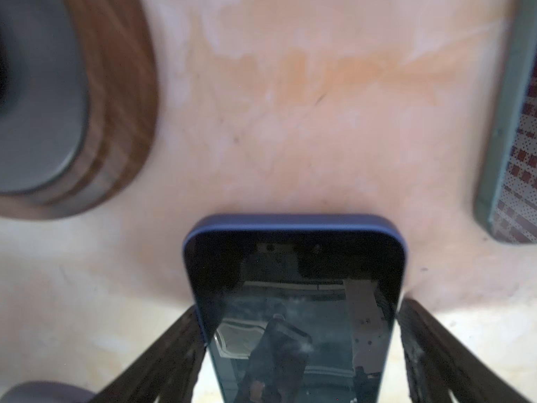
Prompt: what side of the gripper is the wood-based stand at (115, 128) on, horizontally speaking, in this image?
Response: Left

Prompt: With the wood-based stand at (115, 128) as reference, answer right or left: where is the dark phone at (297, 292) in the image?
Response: Right

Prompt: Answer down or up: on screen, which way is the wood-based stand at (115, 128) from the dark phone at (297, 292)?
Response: Up

